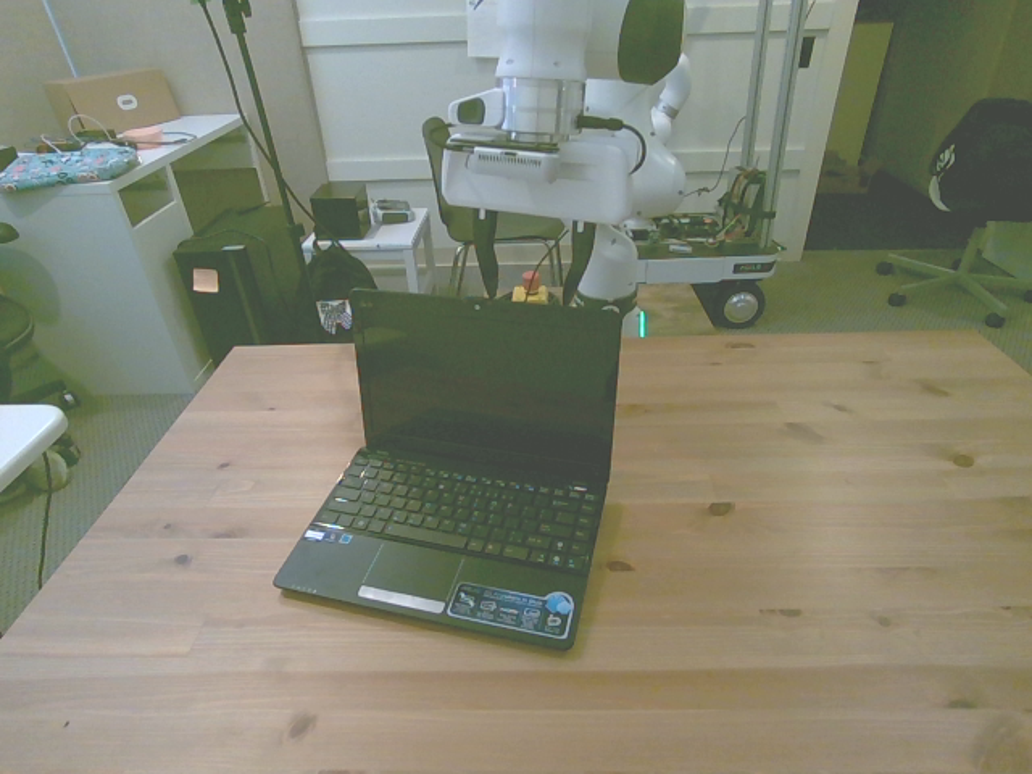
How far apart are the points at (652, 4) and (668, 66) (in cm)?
6.2
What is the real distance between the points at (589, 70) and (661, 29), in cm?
7.9
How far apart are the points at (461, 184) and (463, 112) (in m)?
0.072
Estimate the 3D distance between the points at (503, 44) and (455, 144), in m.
0.103
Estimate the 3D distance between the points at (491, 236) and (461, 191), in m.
0.055
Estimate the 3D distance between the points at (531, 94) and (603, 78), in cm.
12.7
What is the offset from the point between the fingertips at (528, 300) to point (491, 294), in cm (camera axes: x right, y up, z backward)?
-4.1, 0.8, -0.3
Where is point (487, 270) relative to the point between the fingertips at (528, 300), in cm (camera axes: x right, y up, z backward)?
-4.4, 3.2, 0.8
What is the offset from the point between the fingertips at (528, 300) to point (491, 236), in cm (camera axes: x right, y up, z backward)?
-4.0, 6.5, 2.4
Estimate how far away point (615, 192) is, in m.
0.597
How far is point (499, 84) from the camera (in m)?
0.586
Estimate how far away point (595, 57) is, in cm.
62.6
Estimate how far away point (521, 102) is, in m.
0.573
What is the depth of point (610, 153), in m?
0.586
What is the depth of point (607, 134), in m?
0.594
